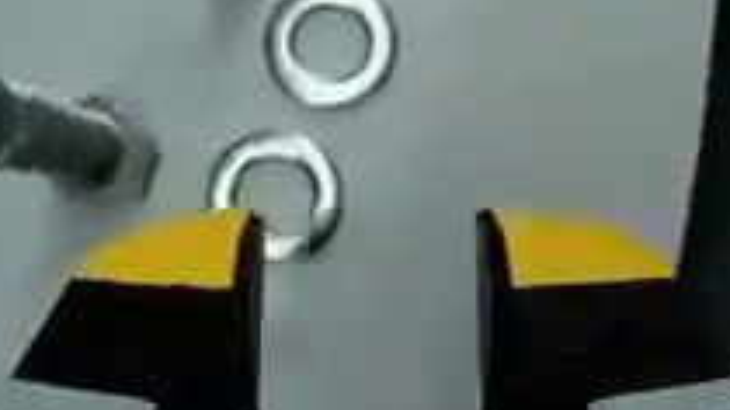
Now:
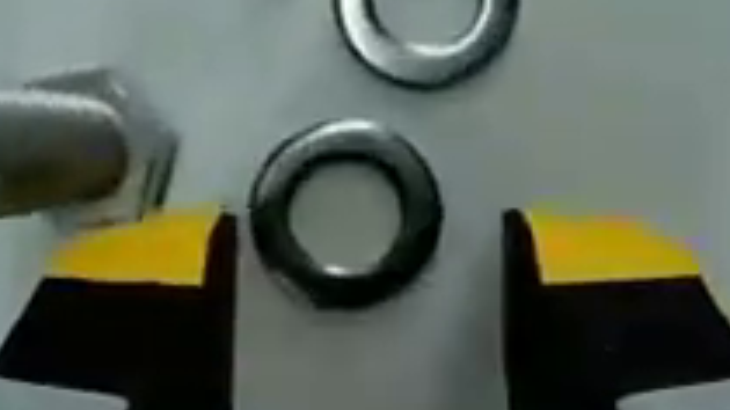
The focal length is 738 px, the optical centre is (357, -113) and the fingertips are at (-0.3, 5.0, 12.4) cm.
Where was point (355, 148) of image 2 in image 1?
[280, 153]
